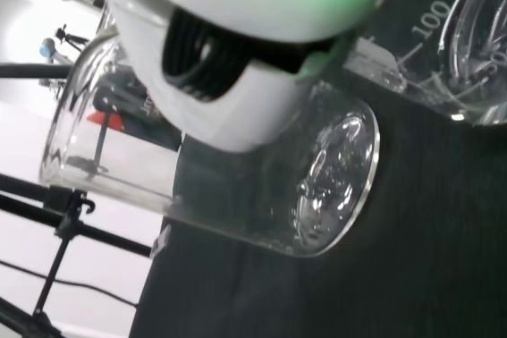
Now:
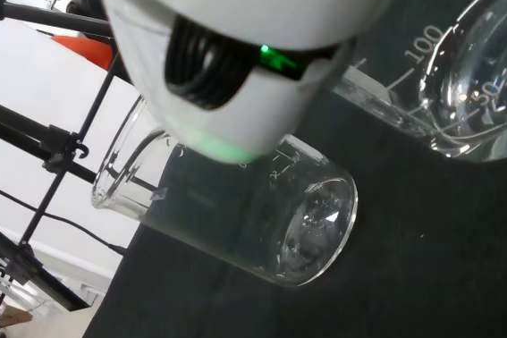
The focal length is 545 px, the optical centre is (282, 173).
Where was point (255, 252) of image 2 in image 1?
[262, 218]
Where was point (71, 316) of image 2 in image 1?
out of view
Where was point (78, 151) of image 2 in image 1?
[83, 207]
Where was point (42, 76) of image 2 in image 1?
hidden
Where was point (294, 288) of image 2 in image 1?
[321, 256]
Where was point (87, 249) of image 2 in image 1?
[122, 323]
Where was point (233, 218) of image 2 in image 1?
[225, 174]
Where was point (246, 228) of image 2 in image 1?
[244, 186]
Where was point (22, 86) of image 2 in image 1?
[34, 171]
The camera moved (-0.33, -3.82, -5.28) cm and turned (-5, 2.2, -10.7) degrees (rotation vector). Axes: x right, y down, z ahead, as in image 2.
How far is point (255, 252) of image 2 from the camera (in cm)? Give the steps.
Match in image 1: (262, 218)
Lens distortion: small
Without the rotation = (262, 218) rotated by (5, -2.2, 10.7) degrees = (238, 164)
Parallax in y = 164 - 252 = -88 px
Pixels from centre = 164 - 173 = -9 px
Depth = (focal length × move down - pixels from centre × move ahead) / parallax = (545 × (-3.82) - (-9) × (-5.28)) / (-88) = (-2081.9 - 47.52) / (-88) = -2129.42 / (-88) = 24.2 cm
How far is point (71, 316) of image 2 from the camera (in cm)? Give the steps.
Match in image 1: out of view, so can't triangulate
Estimated depth ≈ 60.0 cm
